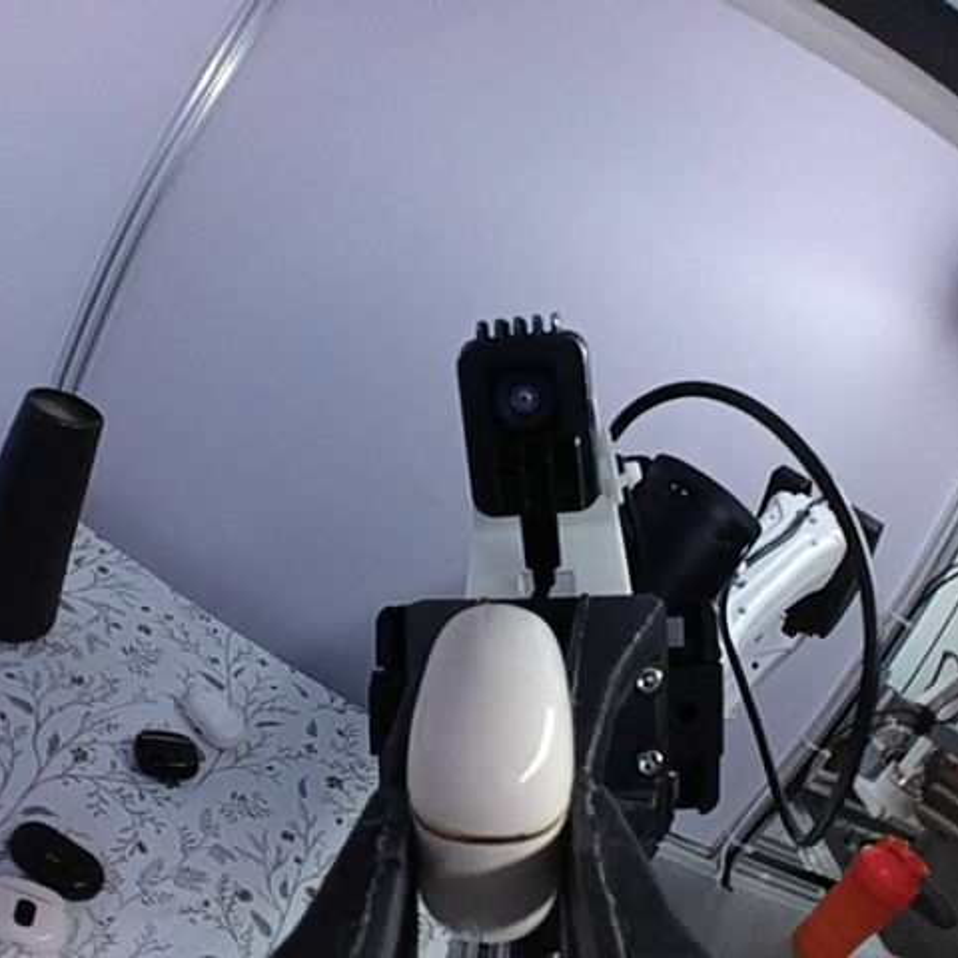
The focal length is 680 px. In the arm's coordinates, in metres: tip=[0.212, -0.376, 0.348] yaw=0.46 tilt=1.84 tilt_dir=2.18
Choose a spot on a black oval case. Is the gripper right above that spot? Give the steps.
Black oval case: at (50, 859)
Spot straight below the gripper: (489, 814)
Error right in the image ≈ -0.130 m
Error up in the image ≈ 0.188 m (measured parallel to the ground, though from here the point appears below the landing spot)
Image right, in the arm's axes = (cos(yaw), sin(yaw)) = (cos(0.46), sin(0.46)) = (0.896, 0.444)
Image up, in the arm's axes = (-sin(yaw), cos(yaw)) = (-0.444, 0.896)
Move = error right * image right + error up * image up = -0.130 * (0.896, 0.444) + 0.188 * (-0.444, 0.896) = (-0.200, 0.111) m
Target = tip + move = (0.212, -0.376) + (-0.200, 0.111) = (0.012, -0.265) m
Distance to move = sqrt((-0.200)^2 + 0.111^2) = 0.229 m
Lined up (within 0.02 m)? 0.229 >= 0.02, so no
